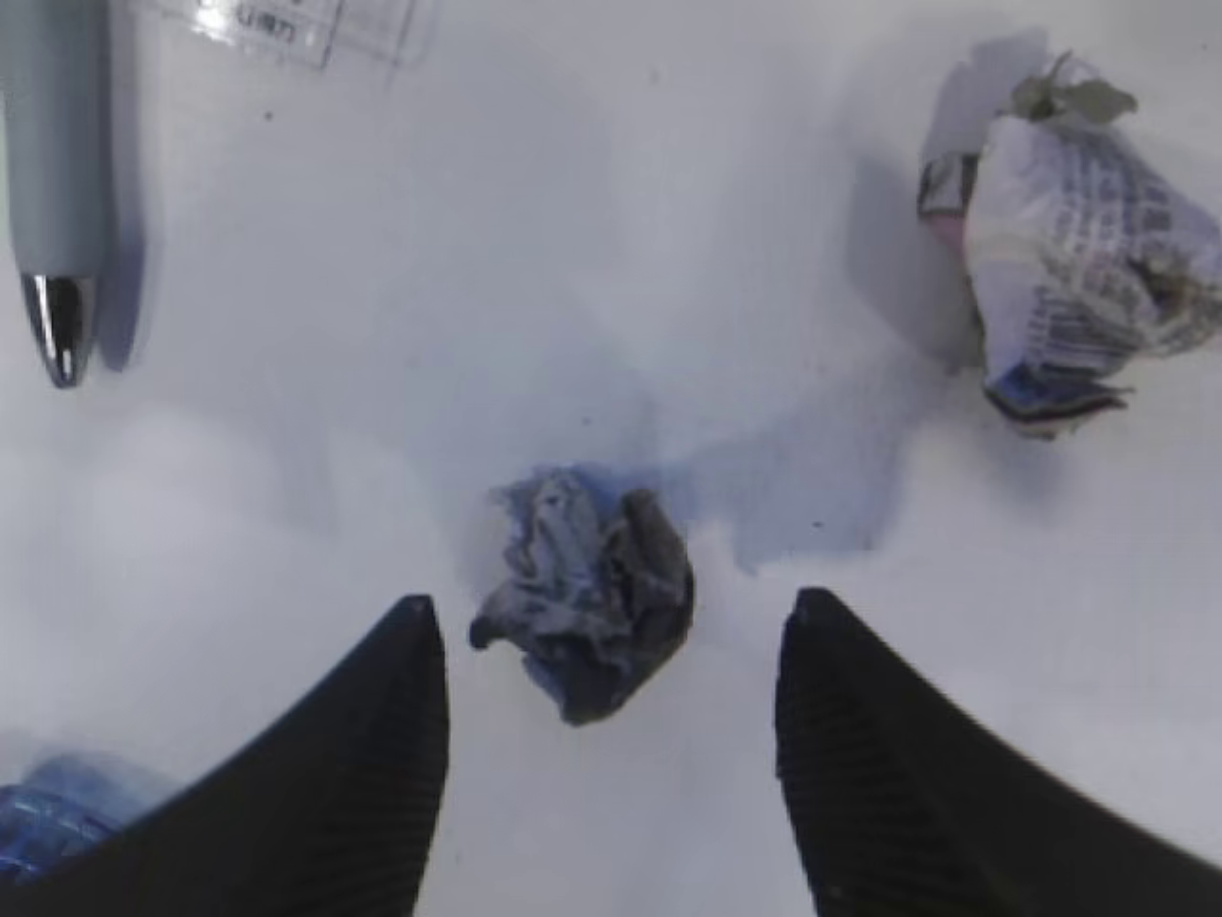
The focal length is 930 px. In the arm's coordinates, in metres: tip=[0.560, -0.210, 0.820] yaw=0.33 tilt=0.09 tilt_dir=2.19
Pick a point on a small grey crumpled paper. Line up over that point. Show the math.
Small grey crumpled paper: pixel (585, 587)
Spot straight below the gripper: (604, 619)
Offset right in the picture ≈ -0.003 m
Offset up in the picture ≈ 0.004 m
Picture right, in the arm's axes = (cos(yaw), sin(yaw)) = (cos(0.33), sin(0.33)) = (0.946, 0.324)
Picture up, in the arm's axes = (-sin(yaw), cos(yaw)) = (-0.324, 0.946)
Move = offset right × picture right + offset up × picture up = -0.003 × (0.946, 0.324) + 0.004 × (-0.324, 0.946) = (-0.004, 0.003) m
New position = tip + move = (0.560, -0.210) + (-0.004, 0.003) = (0.556, -0.207) m
Length of the move = √((-0.004)² + 0.003²) = 0.005 m
Lined up before the move (within 0.02 m)? 0.005 < 0.02, so yes
